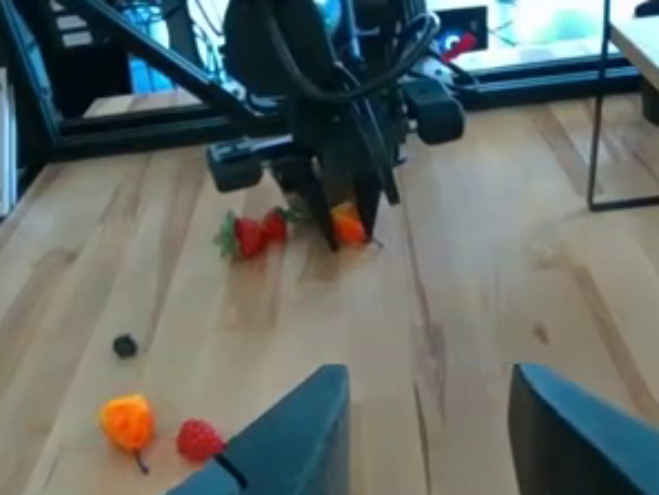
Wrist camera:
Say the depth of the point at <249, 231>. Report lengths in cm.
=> 58.0 cm.
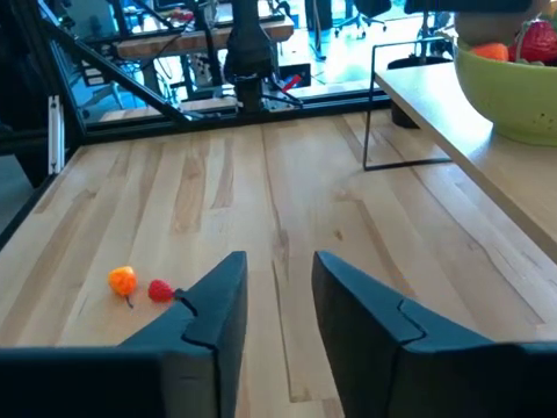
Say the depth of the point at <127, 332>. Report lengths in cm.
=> 36.8 cm.
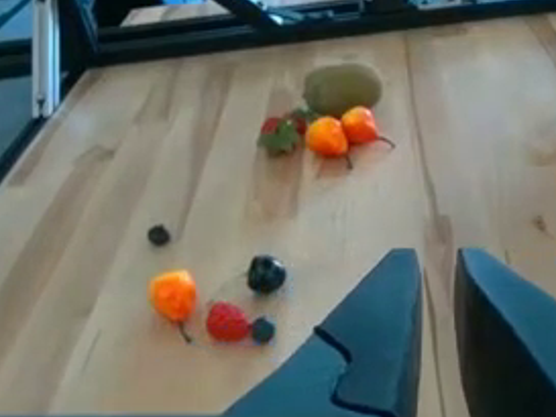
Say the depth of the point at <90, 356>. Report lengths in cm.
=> 43.0 cm.
